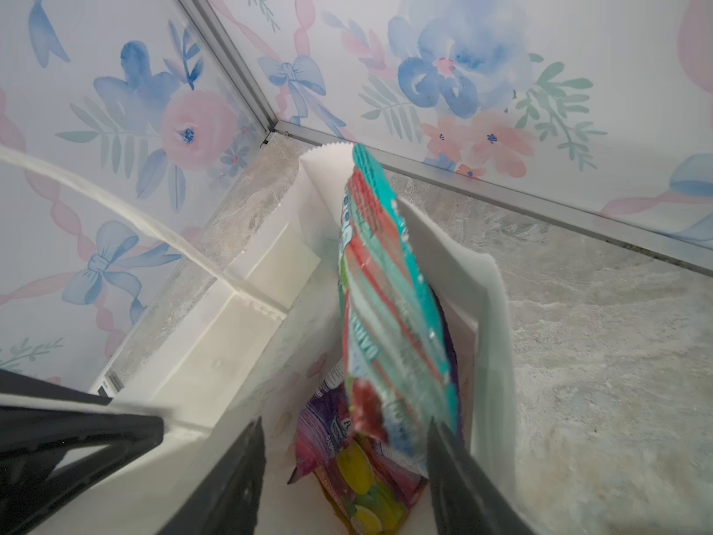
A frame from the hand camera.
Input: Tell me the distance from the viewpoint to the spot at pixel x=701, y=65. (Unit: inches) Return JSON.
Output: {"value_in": 9.0}
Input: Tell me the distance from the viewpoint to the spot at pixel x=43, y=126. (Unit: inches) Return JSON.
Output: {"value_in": 14.7}
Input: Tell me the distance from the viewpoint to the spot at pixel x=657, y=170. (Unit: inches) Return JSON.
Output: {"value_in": 12.0}
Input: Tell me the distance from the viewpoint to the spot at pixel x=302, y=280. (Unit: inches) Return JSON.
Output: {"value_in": 7.1}
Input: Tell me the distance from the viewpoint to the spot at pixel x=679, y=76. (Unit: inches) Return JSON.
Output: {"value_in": 9.5}
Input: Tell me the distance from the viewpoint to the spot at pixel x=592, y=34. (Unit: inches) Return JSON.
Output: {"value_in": 9.7}
